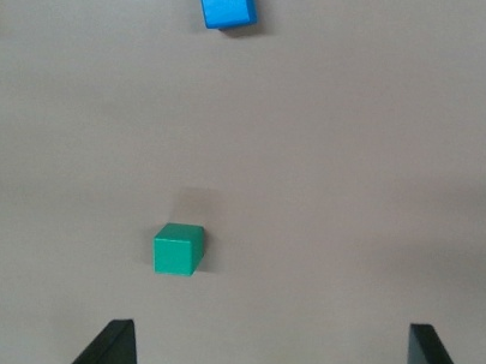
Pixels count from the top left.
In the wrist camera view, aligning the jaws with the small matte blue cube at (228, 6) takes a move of 71 millimetres left and 190 millimetres up.
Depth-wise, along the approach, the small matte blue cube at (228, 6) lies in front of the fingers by 359 millimetres.
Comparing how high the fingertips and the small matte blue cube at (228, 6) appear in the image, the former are lower.
